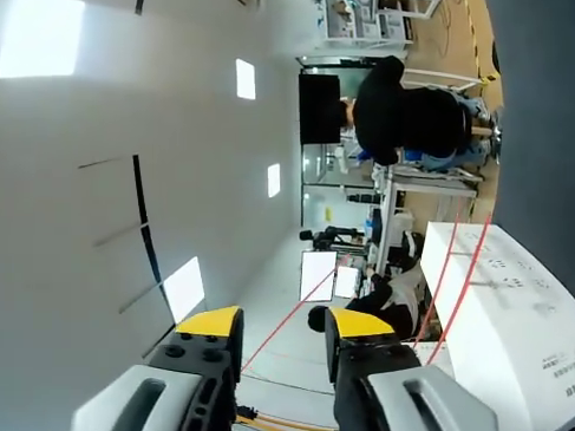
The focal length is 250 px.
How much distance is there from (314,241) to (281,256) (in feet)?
6.15

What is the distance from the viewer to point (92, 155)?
1.31m

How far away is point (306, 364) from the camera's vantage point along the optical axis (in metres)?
2.51

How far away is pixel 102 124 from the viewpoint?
1337mm

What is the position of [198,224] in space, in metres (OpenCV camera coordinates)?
(-1.005, 0.114, 2.707)

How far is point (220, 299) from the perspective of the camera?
3307 millimetres

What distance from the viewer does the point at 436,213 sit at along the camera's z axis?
254.6 centimetres

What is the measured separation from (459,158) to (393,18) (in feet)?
11.09

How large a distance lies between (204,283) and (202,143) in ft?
5.57

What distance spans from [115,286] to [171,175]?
1167 mm

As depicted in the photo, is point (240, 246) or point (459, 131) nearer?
point (459, 131)

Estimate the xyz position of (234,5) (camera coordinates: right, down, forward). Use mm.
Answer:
(-759, -2987, 2551)

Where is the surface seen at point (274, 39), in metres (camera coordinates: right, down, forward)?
(-0.244, -3.373, 3.919)

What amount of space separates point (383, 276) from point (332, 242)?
1.43m

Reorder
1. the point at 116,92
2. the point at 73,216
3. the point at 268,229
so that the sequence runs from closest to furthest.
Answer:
1. the point at 73,216
2. the point at 116,92
3. the point at 268,229

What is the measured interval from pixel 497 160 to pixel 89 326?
307.1 centimetres

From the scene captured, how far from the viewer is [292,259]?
502.3 cm

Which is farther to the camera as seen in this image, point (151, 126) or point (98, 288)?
point (151, 126)

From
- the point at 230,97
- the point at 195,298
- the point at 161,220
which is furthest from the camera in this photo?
the point at 230,97

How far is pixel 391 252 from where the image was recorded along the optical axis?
10.034ft

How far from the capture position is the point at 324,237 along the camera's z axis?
3.41m

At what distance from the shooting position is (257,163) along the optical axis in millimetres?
4111
